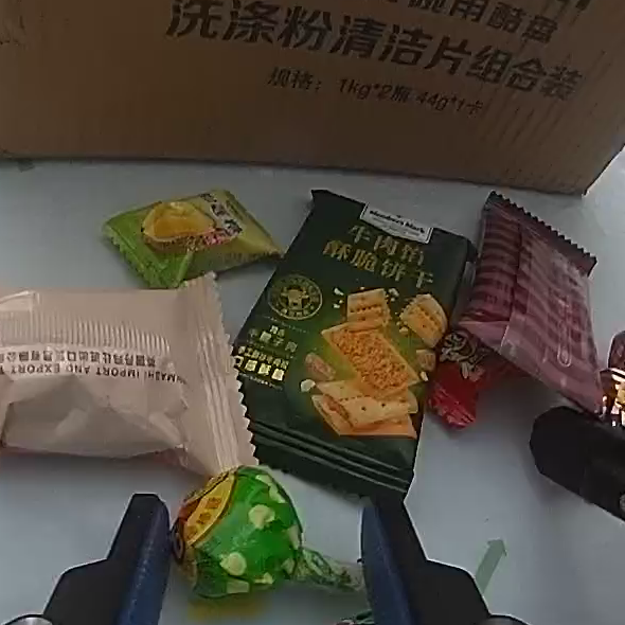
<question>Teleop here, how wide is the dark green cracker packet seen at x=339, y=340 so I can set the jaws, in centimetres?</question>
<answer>4.6</answer>
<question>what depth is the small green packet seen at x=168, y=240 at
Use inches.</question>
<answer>6.4</answer>
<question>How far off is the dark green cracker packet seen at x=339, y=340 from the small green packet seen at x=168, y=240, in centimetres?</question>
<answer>4.9</answer>
